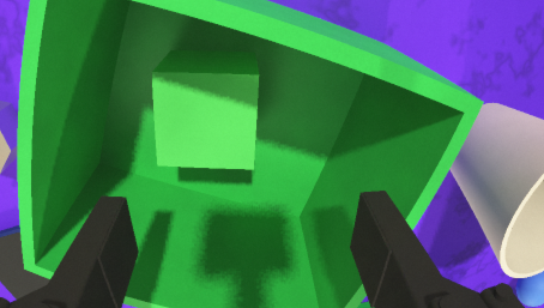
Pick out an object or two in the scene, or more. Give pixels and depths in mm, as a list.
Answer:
- cup (514,171): 141 mm
- block (206,109): 138 mm
- ball (536,288): 254 mm
- bin (212,218): 188 mm

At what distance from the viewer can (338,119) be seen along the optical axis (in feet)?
0.621

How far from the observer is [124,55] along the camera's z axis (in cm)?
16.4

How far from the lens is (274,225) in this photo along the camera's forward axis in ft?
0.661

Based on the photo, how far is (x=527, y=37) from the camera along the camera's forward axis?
0.178 metres

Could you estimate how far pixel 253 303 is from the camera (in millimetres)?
147

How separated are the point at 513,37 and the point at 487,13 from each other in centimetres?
2.7

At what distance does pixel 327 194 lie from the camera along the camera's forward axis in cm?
18.6

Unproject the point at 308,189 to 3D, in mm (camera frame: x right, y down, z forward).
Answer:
(21, 21, 209)

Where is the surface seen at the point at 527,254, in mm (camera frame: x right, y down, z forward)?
(145, 60, 166)

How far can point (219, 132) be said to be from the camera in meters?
0.143

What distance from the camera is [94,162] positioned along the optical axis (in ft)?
0.582
